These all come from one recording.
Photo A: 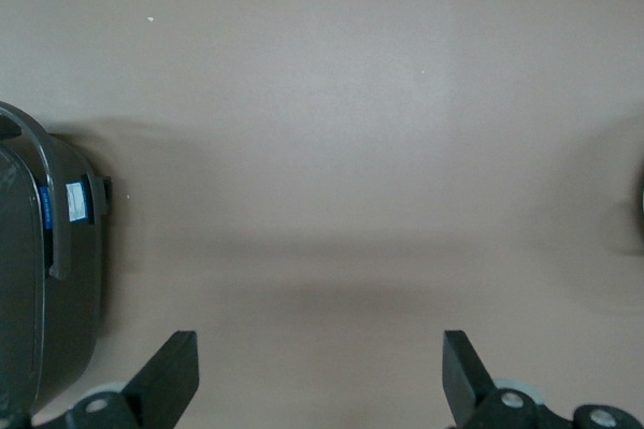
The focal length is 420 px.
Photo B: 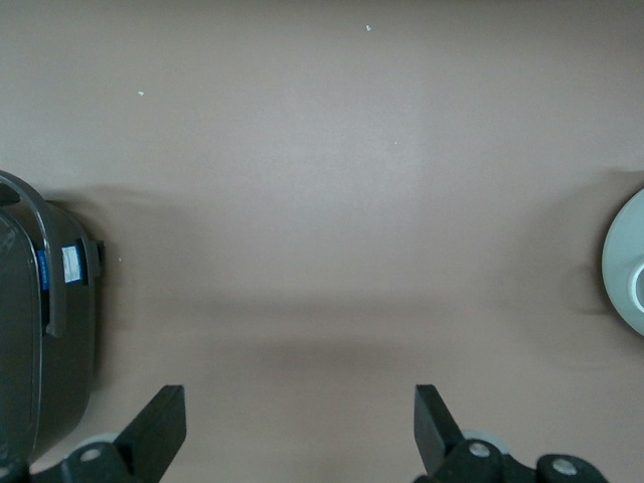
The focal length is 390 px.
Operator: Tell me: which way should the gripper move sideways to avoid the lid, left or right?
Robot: right
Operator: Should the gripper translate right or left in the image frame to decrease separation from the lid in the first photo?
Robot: left
